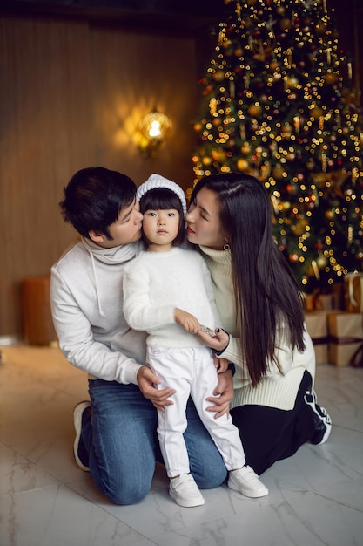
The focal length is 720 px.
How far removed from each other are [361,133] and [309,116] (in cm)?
40

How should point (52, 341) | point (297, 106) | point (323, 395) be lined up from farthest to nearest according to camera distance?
1. point (52, 341)
2. point (297, 106)
3. point (323, 395)

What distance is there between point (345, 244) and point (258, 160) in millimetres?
860

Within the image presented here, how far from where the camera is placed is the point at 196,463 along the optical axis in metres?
2.42

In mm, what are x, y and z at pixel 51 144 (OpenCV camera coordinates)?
(-1092, -1081, 6027)

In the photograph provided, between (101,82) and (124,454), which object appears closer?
(124,454)

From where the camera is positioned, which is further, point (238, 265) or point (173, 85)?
point (173, 85)

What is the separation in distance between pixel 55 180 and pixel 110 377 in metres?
3.83

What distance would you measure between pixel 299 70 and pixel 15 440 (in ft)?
9.75

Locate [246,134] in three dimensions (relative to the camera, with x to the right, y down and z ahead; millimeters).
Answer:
(440, -929, 4820)

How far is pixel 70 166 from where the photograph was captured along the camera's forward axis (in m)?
6.10

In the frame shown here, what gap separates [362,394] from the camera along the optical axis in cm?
365

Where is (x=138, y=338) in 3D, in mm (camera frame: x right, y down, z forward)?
(-153, 236, 2574)

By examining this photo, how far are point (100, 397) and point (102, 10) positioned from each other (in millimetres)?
4151

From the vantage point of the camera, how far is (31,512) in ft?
7.68

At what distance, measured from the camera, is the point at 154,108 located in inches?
254

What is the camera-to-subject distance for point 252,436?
256cm

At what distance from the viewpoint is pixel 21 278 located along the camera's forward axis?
19.8ft

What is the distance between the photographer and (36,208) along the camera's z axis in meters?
6.02

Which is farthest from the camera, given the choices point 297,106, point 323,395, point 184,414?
point 297,106

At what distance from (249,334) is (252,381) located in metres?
0.19

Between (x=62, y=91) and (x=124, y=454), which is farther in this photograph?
(x=62, y=91)

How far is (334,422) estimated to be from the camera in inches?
125
